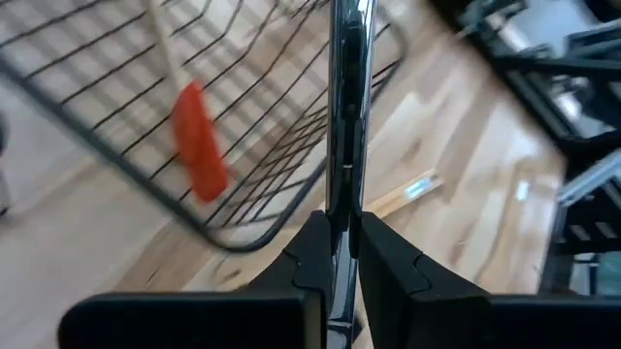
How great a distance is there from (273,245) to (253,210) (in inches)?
1.51

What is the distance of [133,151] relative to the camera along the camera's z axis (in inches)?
10.57

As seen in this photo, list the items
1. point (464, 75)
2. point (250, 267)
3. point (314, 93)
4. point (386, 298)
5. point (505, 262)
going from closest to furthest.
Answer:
point (386, 298) → point (250, 267) → point (314, 93) → point (505, 262) → point (464, 75)

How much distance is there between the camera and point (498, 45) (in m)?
0.600

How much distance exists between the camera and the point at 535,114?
634 mm

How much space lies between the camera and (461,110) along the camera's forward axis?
523 millimetres

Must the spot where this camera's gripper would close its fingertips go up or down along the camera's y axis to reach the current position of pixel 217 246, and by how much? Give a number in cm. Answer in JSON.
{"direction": "down", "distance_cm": 4.3}

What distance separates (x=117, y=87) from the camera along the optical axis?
0.916ft

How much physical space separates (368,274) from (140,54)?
1.031 ft

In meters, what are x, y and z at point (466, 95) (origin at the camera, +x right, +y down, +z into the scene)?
(0.267, -0.142, 0.543)

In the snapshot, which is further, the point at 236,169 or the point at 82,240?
the point at 236,169

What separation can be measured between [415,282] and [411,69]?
493 mm

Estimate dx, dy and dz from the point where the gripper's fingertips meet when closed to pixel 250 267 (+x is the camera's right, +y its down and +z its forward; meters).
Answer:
(-0.065, 0.061, 0.171)

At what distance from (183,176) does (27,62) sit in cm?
15.1

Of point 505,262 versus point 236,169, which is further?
point 505,262

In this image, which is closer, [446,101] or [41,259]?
[41,259]

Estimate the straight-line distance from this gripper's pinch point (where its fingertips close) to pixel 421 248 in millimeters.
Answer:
316

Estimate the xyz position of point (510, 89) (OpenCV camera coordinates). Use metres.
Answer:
(0.405, -0.179, 0.635)

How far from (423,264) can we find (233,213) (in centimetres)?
24.6

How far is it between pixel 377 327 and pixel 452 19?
25.20 inches

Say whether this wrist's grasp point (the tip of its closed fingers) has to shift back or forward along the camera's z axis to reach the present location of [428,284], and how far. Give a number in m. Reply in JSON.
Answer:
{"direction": "back", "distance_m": 0.049}

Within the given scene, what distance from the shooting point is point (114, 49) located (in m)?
0.289

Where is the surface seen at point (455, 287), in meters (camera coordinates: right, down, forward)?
(0.027, 0.021, 0.059)

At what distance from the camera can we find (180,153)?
10.16 inches

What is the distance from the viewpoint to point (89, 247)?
0.234 metres

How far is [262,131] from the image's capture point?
0.336 m

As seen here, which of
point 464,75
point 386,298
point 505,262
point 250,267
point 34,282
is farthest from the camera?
point 464,75
